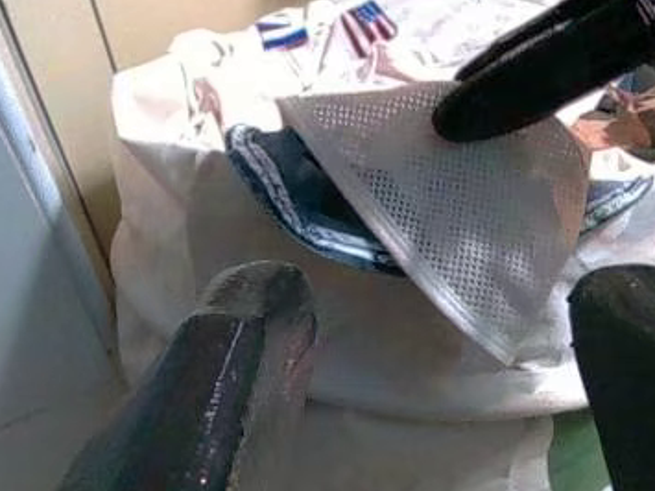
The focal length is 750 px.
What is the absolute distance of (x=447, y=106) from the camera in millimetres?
277

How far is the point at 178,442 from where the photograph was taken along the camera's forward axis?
0.208 ft

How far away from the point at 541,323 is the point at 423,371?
0.061m

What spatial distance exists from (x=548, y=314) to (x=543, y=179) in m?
0.066

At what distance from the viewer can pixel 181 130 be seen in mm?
476

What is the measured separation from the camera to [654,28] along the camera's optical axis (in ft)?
0.727

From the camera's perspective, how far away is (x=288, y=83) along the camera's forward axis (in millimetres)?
524

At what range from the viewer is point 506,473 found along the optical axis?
0.407m

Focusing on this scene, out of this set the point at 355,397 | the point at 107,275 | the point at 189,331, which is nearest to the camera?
the point at 189,331

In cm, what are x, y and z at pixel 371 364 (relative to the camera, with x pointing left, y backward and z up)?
(-2.0, -34.9, -5.6)

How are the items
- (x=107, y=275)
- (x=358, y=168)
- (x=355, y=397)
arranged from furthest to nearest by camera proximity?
(x=107, y=275) → (x=355, y=397) → (x=358, y=168)

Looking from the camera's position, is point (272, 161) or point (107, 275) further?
point (107, 275)

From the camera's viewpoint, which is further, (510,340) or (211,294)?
(510,340)

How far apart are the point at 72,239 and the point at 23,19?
229 millimetres

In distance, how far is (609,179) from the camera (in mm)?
351

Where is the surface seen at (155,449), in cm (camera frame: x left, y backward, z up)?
(1.4, -6.3, -1.7)

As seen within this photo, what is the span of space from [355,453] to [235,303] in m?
0.319

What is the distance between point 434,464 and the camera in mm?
391

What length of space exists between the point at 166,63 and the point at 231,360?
16.96 inches

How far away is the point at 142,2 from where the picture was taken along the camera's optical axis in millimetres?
592

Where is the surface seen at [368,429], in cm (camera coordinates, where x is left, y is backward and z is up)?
(-2.0, -37.6, -9.2)

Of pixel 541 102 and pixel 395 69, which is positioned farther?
pixel 395 69

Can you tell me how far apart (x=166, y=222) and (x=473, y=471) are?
20.7cm
